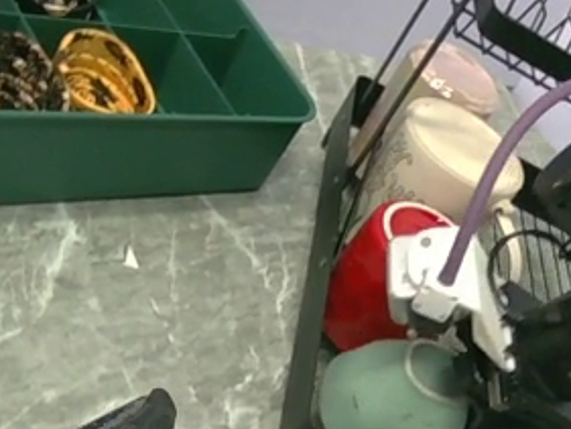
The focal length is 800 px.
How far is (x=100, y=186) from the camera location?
0.575 meters

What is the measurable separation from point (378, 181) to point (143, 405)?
1.496 feet

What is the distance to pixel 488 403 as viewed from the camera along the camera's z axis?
1.353ft

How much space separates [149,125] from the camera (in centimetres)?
54.4

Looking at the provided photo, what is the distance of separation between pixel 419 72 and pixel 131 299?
0.814 feet

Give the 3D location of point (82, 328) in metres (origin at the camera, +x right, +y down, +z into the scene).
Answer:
(-0.121, 0.070, 0.503)

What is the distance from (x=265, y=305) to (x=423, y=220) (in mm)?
132

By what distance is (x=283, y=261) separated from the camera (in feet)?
2.031

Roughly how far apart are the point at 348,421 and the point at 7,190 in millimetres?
259

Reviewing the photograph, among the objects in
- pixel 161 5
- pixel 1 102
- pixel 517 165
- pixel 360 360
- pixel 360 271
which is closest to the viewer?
pixel 360 360

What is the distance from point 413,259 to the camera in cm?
38.8

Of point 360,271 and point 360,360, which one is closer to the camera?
point 360,360

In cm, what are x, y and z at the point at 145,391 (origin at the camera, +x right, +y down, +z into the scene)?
(-8.3, 10.6, 48.6)

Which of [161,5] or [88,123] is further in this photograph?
[161,5]

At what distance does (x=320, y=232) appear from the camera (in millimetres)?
597

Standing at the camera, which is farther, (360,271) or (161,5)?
(161,5)

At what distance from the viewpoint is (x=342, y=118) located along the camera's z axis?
0.713 meters

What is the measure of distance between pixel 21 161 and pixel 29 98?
0.050 meters

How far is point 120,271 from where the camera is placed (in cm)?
54.8

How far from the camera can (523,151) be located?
94.2 centimetres

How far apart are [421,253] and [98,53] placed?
0.309m

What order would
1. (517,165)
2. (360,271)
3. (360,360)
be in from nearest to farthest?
(360,360), (360,271), (517,165)

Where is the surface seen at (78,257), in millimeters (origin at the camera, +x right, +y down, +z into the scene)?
(-131, 29, 542)
